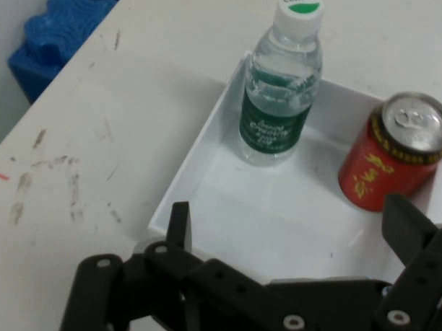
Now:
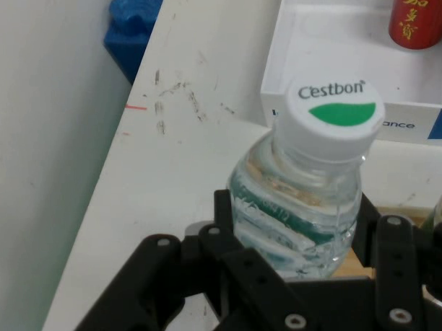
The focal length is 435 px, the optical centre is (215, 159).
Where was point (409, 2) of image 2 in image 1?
[371, 160]
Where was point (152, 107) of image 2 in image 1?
[16, 180]
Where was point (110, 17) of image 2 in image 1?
[24, 35]
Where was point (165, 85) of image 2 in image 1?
[46, 153]
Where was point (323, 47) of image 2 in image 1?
[257, 168]
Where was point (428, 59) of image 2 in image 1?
[374, 227]
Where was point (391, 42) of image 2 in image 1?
[337, 188]
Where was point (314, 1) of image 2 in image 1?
hidden
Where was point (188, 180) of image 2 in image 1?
[22, 305]
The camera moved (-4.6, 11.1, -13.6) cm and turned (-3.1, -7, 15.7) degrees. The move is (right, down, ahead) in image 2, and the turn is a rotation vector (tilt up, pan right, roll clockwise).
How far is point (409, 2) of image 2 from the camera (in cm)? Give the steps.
In image 1: (371, 160)
Lens distortion: small
Without the rotation = (371, 160) rotated by (3.1, 7, -15.7) degrees = (425, 84)
Shift in y = 84 - 2 = 82 px
Pixels from centre = 84 - 159 = -75 px
Depth = (focal length · move down - pixels from centre · move ahead) / shift = (435 · 11.1 - (-75) · (-13.6)) / 82 = (4828.5 - 1020) / 82 = 3808.5 / 82 = 46.4 cm
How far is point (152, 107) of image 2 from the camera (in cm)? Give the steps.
In image 1: (16, 180)
Lens distortion: small
Without the rotation = (16, 180) rotated by (3.1, 7, -15.7) degrees = (86, 200)
Shift in y = 200 - 107 = 93 px
Pixels from centre = 200 - 159 = 41 px
Depth = (focal length · move down - pixels from centre · move ahead) / shift = (435 · 11.1 - 41 · (-13.6)) / 93 = (4828.5 - (-557.6)) / 93 = 5386.1 / 93 = 57.9 cm
